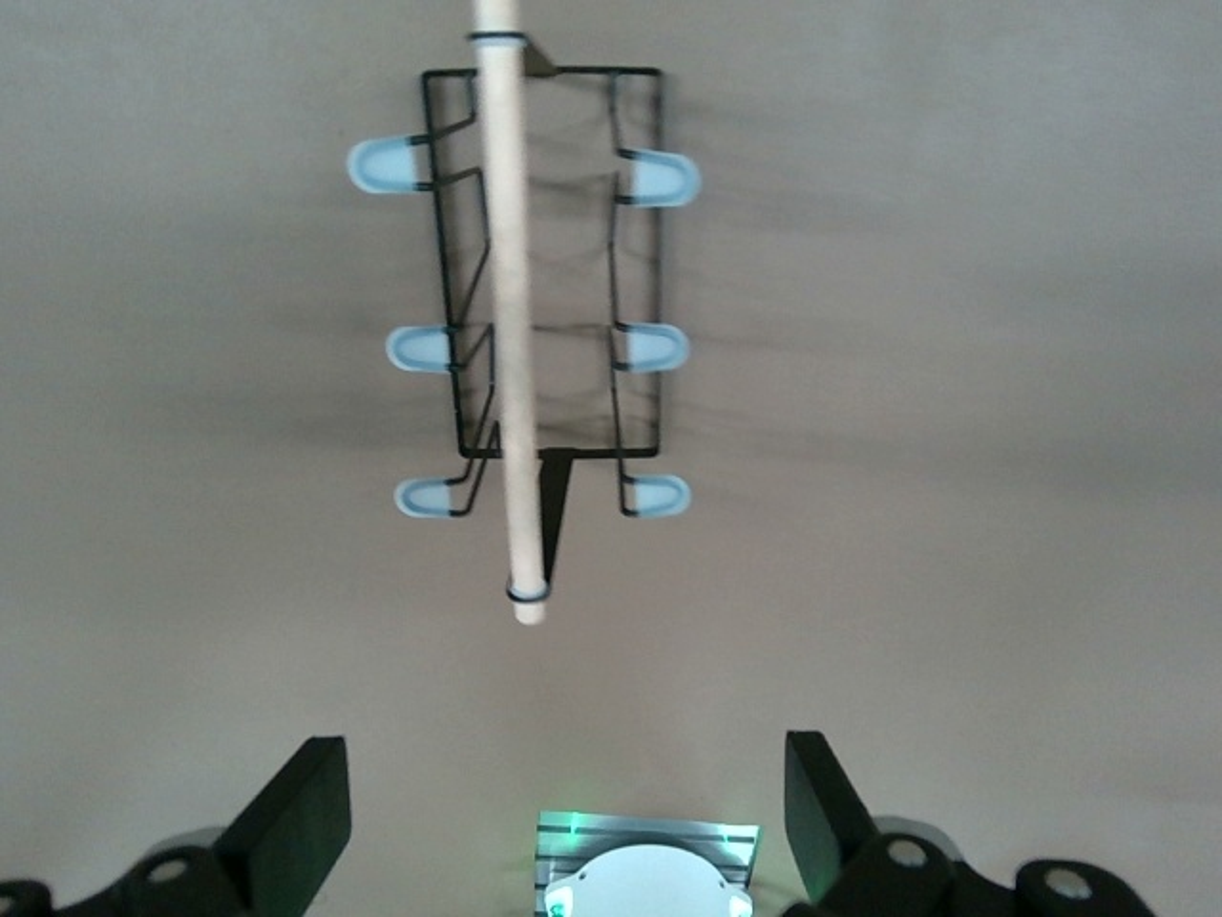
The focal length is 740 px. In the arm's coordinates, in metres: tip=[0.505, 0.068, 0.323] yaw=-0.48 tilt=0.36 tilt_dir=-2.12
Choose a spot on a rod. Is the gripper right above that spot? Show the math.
Rod: at (499, 52)
Where the gripper would land: (612, 339)
Gap right in the picture ≈ -0.030 m
Gap up in the picture ≈ 0.147 m
Picture right, in the arm's axes = (cos(yaw), sin(yaw)) = (cos(-0.48), sin(-0.48)) = (0.887, -0.462)
Picture up, in the arm's axes = (-sin(yaw), cos(yaw)) = (0.462, 0.887)
Move = gap right × picture right + gap up × picture up = -0.030 × (0.887, -0.462) + 0.147 × (0.462, 0.887) = (0.041, 0.144) m
New position = tip + move = (0.505, 0.068) + (0.041, 0.144) = (0.546, 0.212) m
Distance to move = √(0.041² + 0.144²) = 0.150 m
Lined up (within 0.02 m)? 0.150 ≥ 0.02, so no
